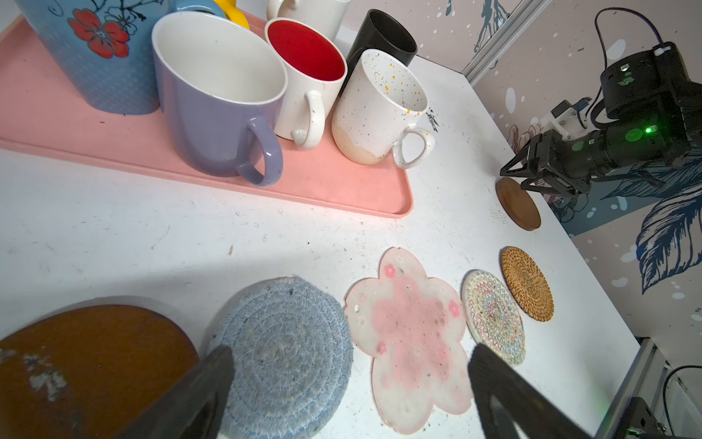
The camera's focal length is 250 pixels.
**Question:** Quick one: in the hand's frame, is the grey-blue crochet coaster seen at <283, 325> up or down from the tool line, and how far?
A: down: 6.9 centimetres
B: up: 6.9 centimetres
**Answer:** A: down: 6.9 centimetres

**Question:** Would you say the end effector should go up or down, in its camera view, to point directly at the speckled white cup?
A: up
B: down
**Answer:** A: up

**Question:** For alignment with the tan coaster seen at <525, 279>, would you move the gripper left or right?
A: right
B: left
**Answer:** A: right

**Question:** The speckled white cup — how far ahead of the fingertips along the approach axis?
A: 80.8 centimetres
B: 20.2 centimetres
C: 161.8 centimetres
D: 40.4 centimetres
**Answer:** B: 20.2 centimetres

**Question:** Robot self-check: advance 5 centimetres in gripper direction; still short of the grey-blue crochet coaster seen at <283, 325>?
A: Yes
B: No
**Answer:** A: Yes

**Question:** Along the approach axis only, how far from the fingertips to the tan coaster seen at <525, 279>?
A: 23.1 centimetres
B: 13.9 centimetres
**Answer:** A: 23.1 centimetres

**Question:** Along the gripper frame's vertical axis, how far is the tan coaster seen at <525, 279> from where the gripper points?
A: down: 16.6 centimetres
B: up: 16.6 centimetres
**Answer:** A: down: 16.6 centimetres

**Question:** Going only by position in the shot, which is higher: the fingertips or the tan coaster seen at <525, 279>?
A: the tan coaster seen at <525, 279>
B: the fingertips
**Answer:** A: the tan coaster seen at <525, 279>

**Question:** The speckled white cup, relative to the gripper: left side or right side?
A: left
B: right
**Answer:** B: right

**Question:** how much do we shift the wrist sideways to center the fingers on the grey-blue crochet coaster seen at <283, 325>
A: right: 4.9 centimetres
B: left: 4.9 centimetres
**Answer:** B: left: 4.9 centimetres

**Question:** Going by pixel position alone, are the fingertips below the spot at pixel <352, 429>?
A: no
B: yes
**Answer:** A: no

